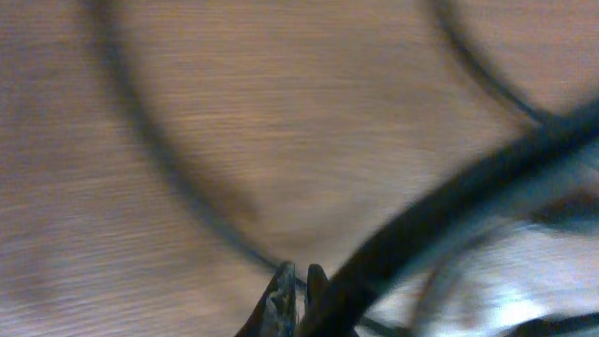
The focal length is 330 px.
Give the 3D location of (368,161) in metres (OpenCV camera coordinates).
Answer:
(0.029, -0.003, 0.134)

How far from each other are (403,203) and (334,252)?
0.04 meters

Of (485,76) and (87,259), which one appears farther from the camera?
(485,76)

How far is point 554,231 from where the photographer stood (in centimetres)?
15.0

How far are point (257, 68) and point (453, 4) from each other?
9.7cm

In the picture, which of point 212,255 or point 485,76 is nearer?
point 212,255

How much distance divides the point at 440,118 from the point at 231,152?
0.09m

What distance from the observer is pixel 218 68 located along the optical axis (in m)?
0.12

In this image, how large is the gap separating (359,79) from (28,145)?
0.12 m

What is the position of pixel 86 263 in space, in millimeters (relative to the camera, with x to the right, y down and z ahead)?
(-73, 32, 112)

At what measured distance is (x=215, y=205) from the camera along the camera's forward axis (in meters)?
0.12

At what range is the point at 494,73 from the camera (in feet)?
0.49

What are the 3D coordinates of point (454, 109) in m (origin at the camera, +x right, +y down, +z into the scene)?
(0.069, -0.026, 0.143)

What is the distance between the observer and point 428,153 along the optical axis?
139 millimetres

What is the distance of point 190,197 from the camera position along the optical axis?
12.0 cm

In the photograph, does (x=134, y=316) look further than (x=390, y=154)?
No

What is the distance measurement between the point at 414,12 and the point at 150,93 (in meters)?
0.12

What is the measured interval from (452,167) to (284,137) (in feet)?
0.25

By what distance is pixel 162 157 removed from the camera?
11.9 centimetres

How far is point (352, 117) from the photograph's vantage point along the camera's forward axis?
13.4cm

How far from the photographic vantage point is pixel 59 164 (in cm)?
11.2
